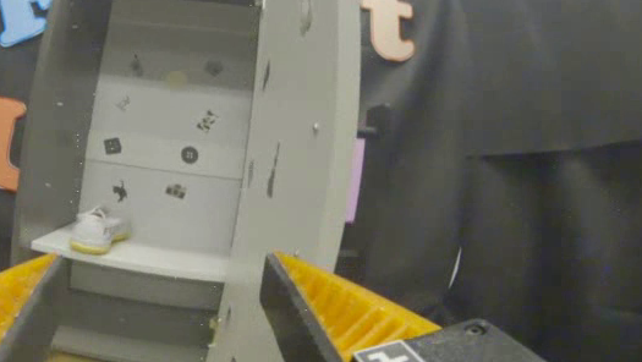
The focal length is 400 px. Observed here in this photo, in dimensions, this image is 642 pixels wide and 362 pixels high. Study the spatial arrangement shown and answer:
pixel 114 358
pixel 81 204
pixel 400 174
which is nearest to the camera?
pixel 114 358

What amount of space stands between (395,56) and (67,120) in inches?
22.07

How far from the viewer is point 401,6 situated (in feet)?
2.279

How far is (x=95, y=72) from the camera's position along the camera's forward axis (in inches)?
14.71

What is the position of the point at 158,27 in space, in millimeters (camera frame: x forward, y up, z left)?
(401, 204, 180)

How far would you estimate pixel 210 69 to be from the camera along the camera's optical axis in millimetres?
424

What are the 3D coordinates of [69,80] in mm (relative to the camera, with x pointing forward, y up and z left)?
(310, 107, 233)

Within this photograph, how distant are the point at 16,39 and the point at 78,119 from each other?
0.305 metres

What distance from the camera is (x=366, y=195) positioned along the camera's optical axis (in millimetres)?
674

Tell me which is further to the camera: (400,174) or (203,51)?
(400,174)

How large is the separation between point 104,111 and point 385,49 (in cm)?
49.9

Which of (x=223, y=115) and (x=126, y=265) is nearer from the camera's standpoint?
(x=126, y=265)

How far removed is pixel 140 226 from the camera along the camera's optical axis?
405 millimetres

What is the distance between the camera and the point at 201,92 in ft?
1.384

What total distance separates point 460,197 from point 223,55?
1.726ft

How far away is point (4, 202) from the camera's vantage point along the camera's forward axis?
44.7cm

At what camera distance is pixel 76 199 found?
14.65 inches

